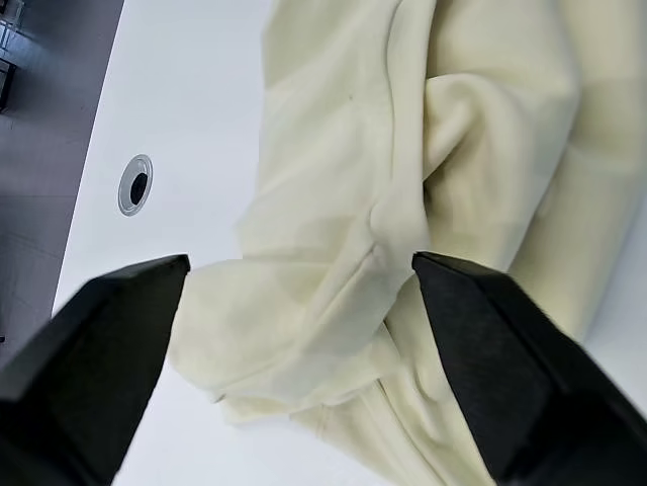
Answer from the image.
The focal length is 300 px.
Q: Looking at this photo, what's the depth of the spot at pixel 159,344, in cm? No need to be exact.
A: 8 cm
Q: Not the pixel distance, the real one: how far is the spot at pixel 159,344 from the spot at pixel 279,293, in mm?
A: 75 mm
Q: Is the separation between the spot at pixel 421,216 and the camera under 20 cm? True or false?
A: true
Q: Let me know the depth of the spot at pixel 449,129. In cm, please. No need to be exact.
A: 11 cm
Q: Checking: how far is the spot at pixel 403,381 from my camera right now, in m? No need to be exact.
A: 0.14 m
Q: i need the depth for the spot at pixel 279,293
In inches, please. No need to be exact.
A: 6 in
